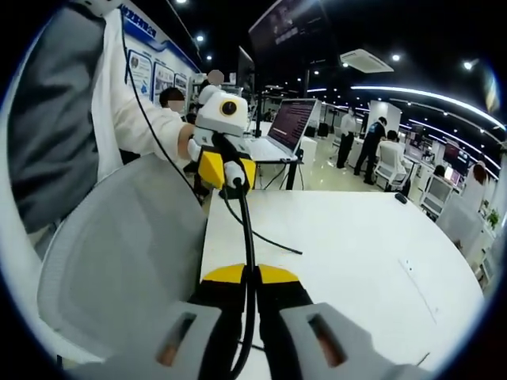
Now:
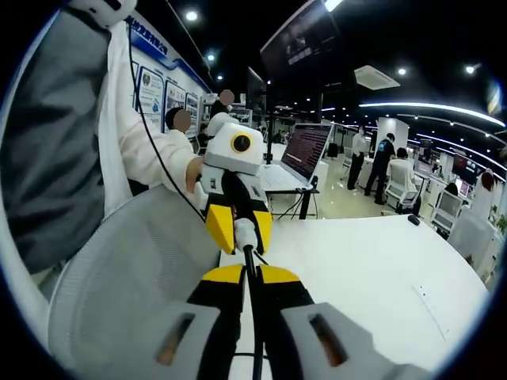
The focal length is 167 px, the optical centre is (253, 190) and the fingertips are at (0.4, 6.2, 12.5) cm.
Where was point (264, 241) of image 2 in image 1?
[250, 181]
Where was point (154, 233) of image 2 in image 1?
[144, 197]
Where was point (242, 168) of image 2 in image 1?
[229, 129]
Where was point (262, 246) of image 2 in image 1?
[248, 184]
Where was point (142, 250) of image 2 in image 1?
[132, 214]
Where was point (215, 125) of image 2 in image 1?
[205, 95]
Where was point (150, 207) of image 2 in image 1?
[141, 173]
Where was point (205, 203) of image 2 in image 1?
[198, 154]
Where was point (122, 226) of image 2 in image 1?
[114, 189]
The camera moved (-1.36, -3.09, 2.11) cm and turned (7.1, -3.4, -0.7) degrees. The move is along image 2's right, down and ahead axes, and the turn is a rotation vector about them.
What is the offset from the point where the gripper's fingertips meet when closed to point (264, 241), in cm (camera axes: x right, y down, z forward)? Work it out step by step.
In image 1: (250, 181)
Lens distortion: small
Corrected for the turn = (250, 181) rotated by (-7.1, 3.4, 0.7) degrees = (260, 202)
Parallax in y = 202 − 241 = -39 px
Pixels from centre = 202 − 190 = 12 px
Depth = (focal length × move down − pixels from centre × move ahead) / parallax = (167 × (-3.09) − 12 × 2.11) / (-39) = (-516.03 − 25.32) / (-39) = -541.35 / (-39) = 13.9 cm
Right of the camera = (x − centre x) × depth / focal length = (264 − 253) × 13.9 / 167 = 0.9 cm
Down from the camera = (y − centre y) × depth / focal length = (241 − 190) × 13.9 / 167 = 4.2 cm
Offset = (right, down, depth) − fingertips = (0.9, 4.2, 13.9) − (0.4, 6.2, 12.5) = (0.5, -2.0, 1.4) cm
Between the fingers? no
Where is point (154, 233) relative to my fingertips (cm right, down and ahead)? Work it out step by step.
In image 1: (144, 197)
Lens distortion: too large to triangulate
Depth ≈ 25.0 cm
Right of the camera ≈ -17.6 cm
Down from the camera ≈ 7.5 cm
Offset = (right, down, depth) − fingertips = (-17.6, 7.5, 25.0) − (0.4, 6.2, 12.5) = (-18.0, 1.3, 12.5) cm
Between the fingers? no
